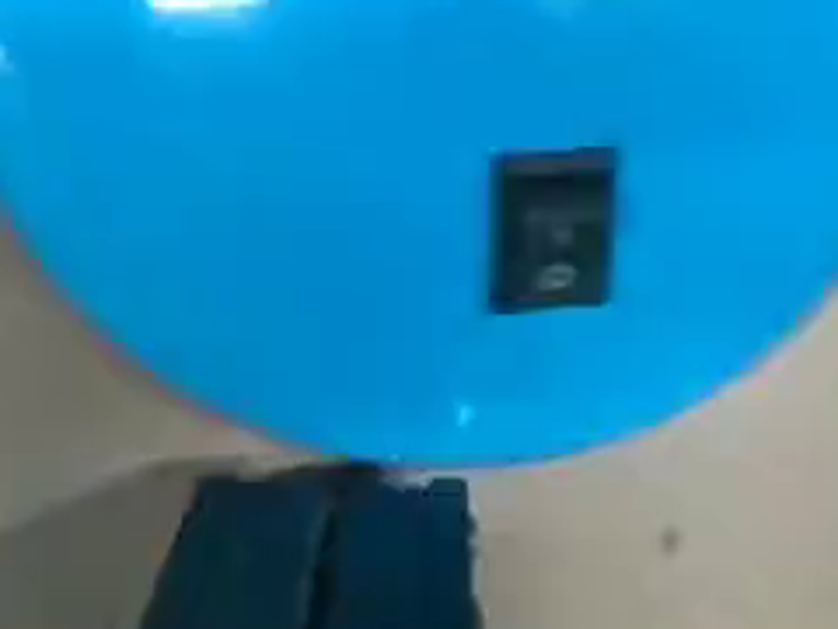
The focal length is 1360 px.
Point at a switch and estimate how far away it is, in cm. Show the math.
Position in the image: (549, 232)
Edges: (495, 228), (613, 232)
Size in pixels = √((613 - 495)² + (232 - 228)²) = 118 px
Real size ≈ 1.4 cm
Distance = focal length × real size / size in pixels = 1360 × 1.4 / 118 = 16.1 cm
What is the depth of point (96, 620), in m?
0.179
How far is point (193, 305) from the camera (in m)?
0.173
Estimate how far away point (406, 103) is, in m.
0.177
